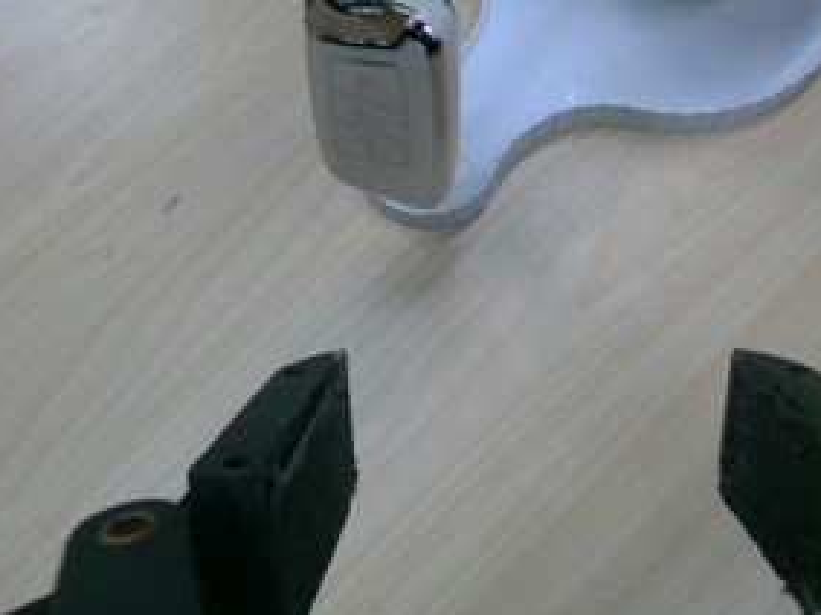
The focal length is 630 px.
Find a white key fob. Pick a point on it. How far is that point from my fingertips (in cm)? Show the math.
Where the fingertips would meet: at (544, 390), depth ~ 11.4 cm
White key fob: at (381, 44), depth ~ 17.0 cm
Ahead = object depth - fingertip depth = 17.0 - 11.4 = 5.6 cm
Right of the fingertips ~ -3.9 cm
Down from the fingertips ~ -9.0 cm
Straight-line distance = sqrt(ahead**2 + right**2 + down**2) = sqrt(5.6**2 + (-3.9)**2 + (-9.0)**2) = 11.3 cm
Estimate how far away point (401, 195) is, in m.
0.212
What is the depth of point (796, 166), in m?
0.269
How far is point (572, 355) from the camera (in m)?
0.255
